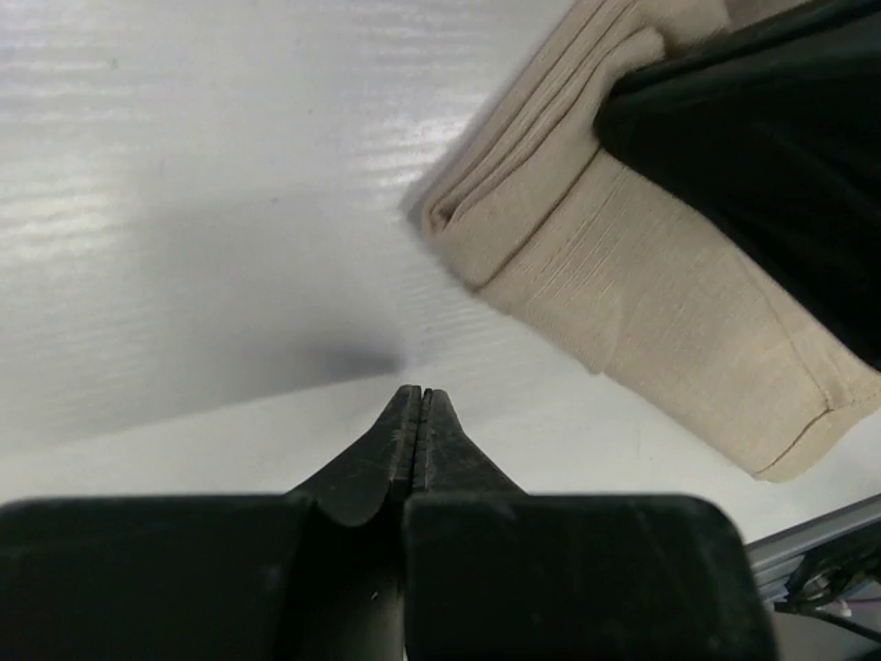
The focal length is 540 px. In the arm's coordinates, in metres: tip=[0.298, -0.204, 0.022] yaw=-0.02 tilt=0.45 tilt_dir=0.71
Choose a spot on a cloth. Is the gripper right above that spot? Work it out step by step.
Cloth: pixel (661, 289)
Where the gripper would land: (408, 367)
Offset right in the image ≈ 0.084 m
Offset up in the image ≈ 0.013 m
Image right, in the arm's axes = (cos(yaw), sin(yaw)) = (cos(-0.02), sin(-0.02)) = (1.000, -0.020)
Image up, in the arm's axes = (-sin(yaw), cos(yaw)) = (0.020, 1.000)
Move = offset right * image right + offset up * image up = 0.084 * (1.000, -0.020) + 0.013 * (0.020, 1.000) = (0.084, 0.011) m
New position = tip + move = (0.298, -0.204) + (0.084, 0.011) = (0.382, -0.193) m
Length of the move = sqrt(0.084^2 + 0.011^2) = 0.085 m
Lined up (within 0.02 m)? 0.085 >= 0.02, so no
